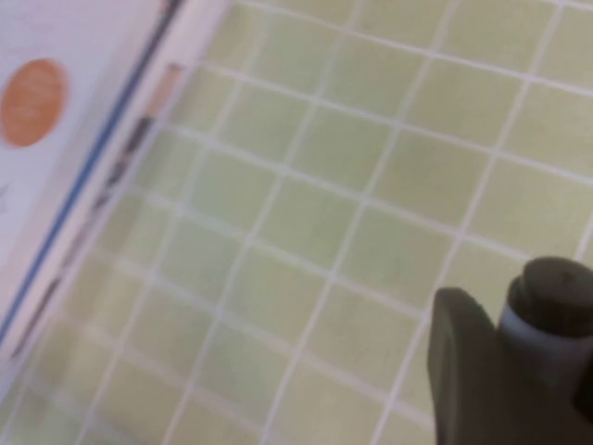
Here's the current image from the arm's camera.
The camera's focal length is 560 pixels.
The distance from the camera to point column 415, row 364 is 25.2 cm.
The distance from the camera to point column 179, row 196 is 31.3 cm.
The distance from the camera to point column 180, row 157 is 31.9 cm.
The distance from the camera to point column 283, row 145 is 29.8 cm.
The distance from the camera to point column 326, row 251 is 27.7 cm.
